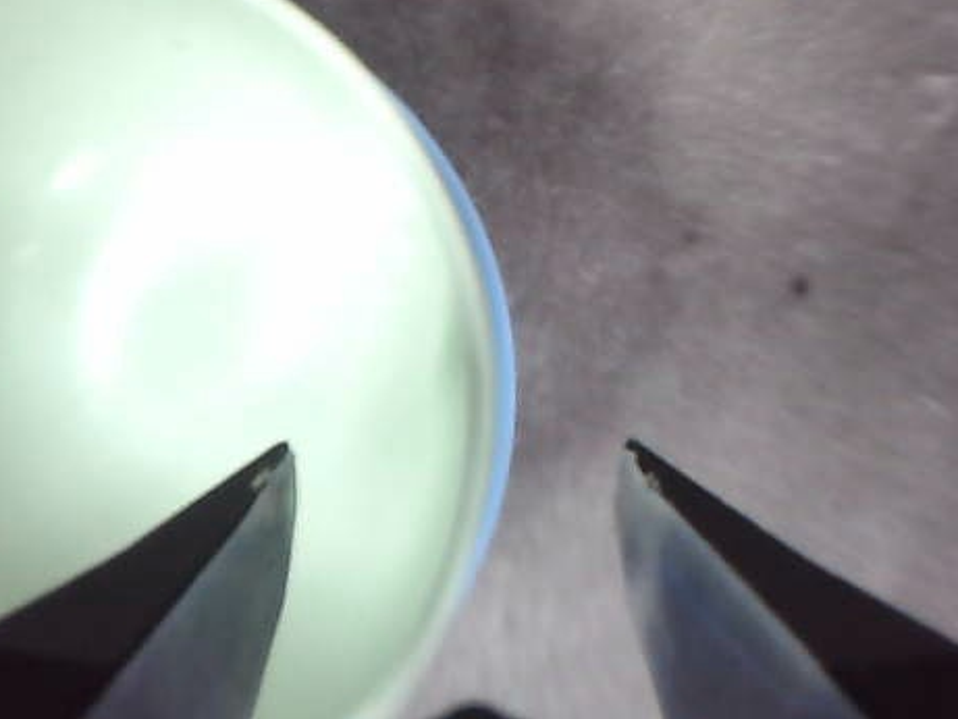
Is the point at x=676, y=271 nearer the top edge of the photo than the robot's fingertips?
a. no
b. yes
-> b
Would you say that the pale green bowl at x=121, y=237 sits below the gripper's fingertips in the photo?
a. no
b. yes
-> a
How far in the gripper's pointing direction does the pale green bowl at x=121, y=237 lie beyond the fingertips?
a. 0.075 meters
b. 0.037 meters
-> a
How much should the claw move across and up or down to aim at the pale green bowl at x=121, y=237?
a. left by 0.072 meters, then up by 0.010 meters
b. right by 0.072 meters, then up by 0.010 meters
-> a
